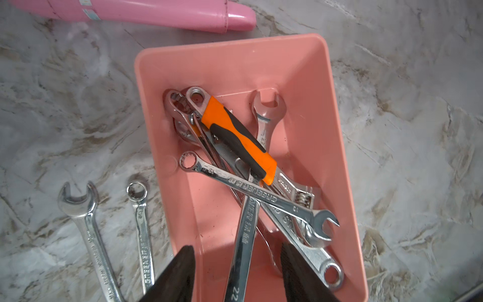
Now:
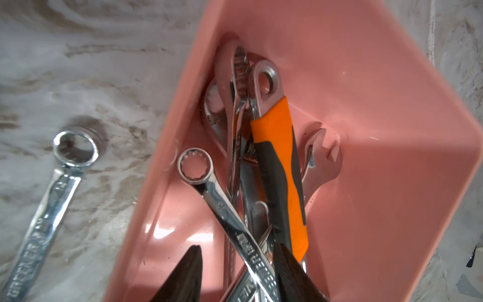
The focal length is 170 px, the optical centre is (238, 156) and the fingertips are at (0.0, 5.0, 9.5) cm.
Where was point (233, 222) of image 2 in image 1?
[223, 175]
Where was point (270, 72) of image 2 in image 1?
[196, 91]
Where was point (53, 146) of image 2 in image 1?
[127, 196]
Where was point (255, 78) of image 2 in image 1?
[189, 99]
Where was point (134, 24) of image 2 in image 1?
[129, 118]
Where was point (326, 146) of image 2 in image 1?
[269, 100]
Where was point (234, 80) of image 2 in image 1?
[177, 109]
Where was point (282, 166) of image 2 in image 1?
[229, 130]
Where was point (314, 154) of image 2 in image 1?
[259, 110]
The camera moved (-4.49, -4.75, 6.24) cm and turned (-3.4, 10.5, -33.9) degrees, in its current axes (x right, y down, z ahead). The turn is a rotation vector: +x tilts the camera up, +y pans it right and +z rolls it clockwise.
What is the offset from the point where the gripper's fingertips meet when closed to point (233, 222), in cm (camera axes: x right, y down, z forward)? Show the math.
Match in image 1: (223, 175)
Lens distortion: small
Without the rotation = (223, 175) rotated by (3.4, -10.5, 33.9) degrees = (187, 145)
Shift in y = 145 - 222 = -77 px
Pixels from centre = 145 - 156 = -11 px
Depth = (focal length × move down - pixels from centre × move ahead) / shift = (170 × (-4.75) - (-11) × 6.24) / (-77) = (-807.5 - (-68.64)) / (-77) = -738.86 / (-77) = 9.6 cm
Right of the camera ≈ -0.3 cm
Down from the camera ≈ 3.5 cm
Offset = (right, down, depth) - fingertips = (-0.3, 3.5, 9.6) - (0.0, 5.0, 9.5) = (-0.3, -1.5, 0.1) cm
Between the fingers? maybe
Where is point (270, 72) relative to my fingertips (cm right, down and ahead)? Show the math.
Match in image 1: (196, 91)
Lens distortion: small, but non-square pixels can throw off triangulation
Depth ≈ 9.3 cm
Right of the camera ≈ 1.8 cm
Down from the camera ≈ -4.3 cm
Offset = (right, down, depth) - fingertips = (1.8, -4.3, 9.3) - (0.0, 5.0, 9.5) = (1.8, -9.3, -0.2) cm
Between the fingers? no
